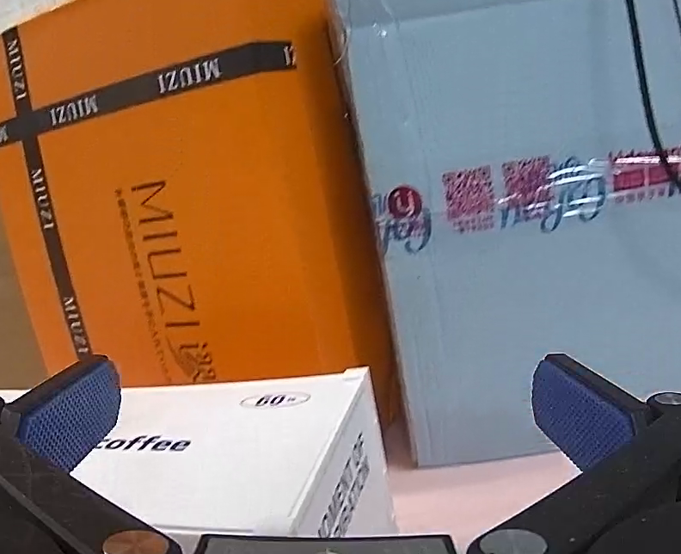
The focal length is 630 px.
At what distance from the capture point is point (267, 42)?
0.911 feet

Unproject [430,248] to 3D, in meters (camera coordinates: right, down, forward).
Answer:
(0.044, -0.014, 0.314)

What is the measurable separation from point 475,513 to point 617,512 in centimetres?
24.7

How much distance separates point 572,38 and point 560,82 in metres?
0.023

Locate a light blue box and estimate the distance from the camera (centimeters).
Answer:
(543,48), 28.4 centimeters

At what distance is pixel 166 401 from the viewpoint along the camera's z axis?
0.816 ft

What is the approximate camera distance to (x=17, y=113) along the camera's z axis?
13.12 inches

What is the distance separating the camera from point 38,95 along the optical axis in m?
0.324

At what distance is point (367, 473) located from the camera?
234 mm

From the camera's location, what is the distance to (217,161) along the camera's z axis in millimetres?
298

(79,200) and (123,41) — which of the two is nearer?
(123,41)

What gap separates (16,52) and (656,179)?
355mm

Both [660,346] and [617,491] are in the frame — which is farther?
[660,346]

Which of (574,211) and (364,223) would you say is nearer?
(574,211)

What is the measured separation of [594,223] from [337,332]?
138mm

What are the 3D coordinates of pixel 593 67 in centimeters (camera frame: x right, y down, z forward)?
(12.3, -9.8, 28.2)

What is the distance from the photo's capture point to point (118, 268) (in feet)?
1.107

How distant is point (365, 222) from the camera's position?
34.5cm
